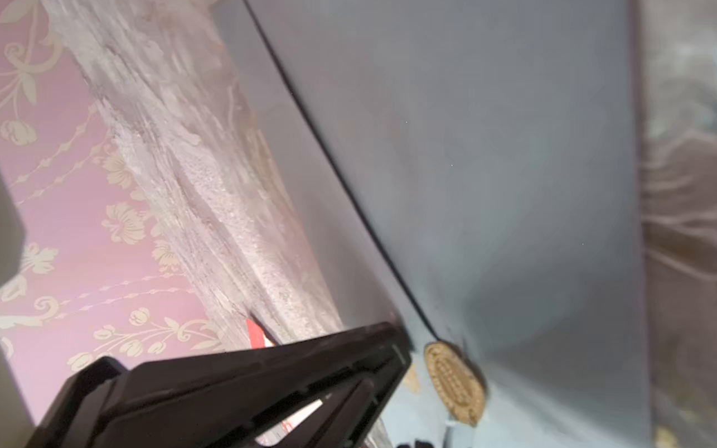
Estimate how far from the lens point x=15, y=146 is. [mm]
Roughly 433 mm from the viewpoint.

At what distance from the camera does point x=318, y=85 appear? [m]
I'd say 0.100 m.

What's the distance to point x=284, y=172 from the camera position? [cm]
Estimated at 14.1 cm.

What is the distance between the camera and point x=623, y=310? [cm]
Its depth is about 5.8 cm.

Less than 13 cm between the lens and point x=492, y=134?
yep

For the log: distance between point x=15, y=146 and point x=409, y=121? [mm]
The distance is about 499 mm.

